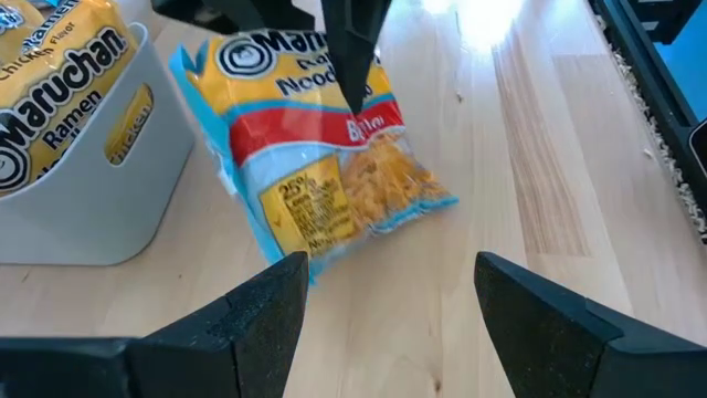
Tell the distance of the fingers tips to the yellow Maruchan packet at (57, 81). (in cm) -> 17.5cm
